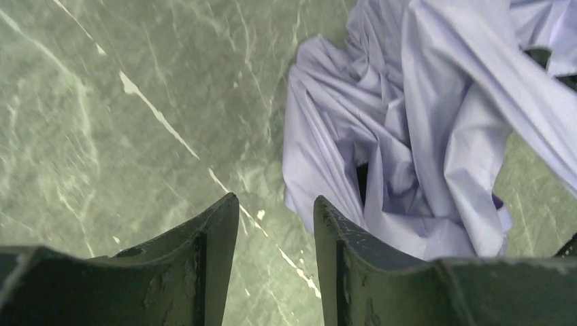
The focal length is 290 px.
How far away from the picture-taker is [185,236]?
0.09 meters

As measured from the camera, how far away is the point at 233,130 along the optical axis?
26.9cm

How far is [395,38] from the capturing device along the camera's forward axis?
8.35 inches

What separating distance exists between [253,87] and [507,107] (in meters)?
0.19

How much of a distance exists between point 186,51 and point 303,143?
0.14 m

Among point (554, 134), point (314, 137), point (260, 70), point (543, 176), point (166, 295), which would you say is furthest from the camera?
point (543, 176)

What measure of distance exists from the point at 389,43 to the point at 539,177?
24.7cm

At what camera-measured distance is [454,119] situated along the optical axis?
176 millimetres

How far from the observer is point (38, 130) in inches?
9.64

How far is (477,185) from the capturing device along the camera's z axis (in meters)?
0.17

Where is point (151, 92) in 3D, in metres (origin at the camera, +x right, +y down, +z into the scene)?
(-0.120, -0.064, 0.257)

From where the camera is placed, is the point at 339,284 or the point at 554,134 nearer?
the point at 339,284

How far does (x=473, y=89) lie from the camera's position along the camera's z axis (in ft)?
0.51

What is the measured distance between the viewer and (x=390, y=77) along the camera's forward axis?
223mm

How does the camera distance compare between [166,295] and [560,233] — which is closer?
[166,295]

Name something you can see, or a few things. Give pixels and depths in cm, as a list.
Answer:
- fabric [408, 136]: 21.1 cm

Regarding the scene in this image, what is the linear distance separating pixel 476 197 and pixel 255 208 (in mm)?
176

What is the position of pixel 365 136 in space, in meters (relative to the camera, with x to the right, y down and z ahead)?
(0.059, -0.022, 0.225)
